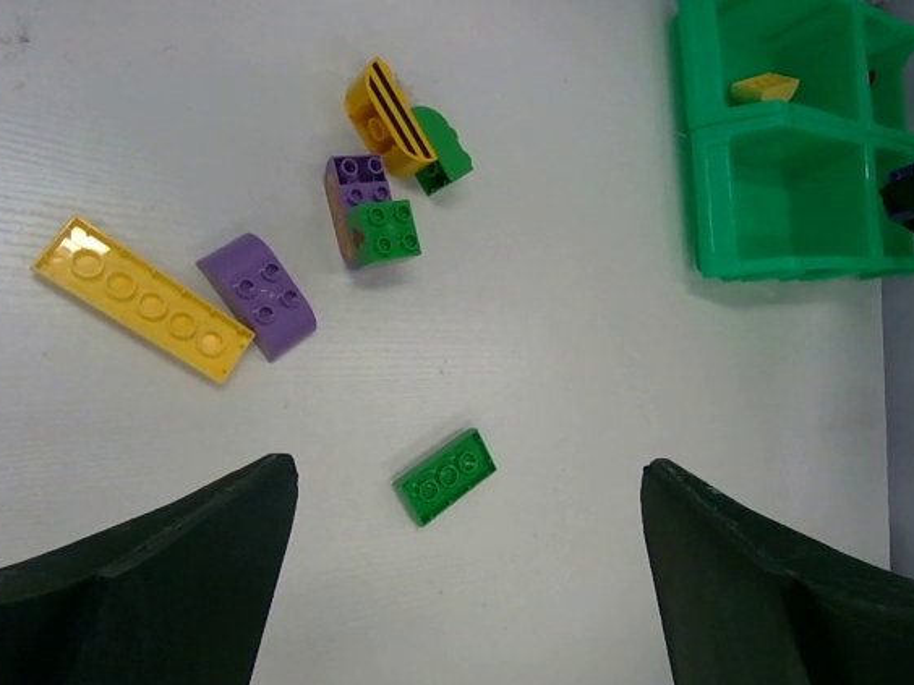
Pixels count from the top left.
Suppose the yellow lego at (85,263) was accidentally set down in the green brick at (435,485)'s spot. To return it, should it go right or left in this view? left
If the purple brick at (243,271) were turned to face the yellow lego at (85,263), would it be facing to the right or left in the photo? left
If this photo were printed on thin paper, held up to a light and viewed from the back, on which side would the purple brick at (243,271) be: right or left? right
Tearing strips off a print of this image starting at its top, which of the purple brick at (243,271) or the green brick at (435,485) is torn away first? the purple brick
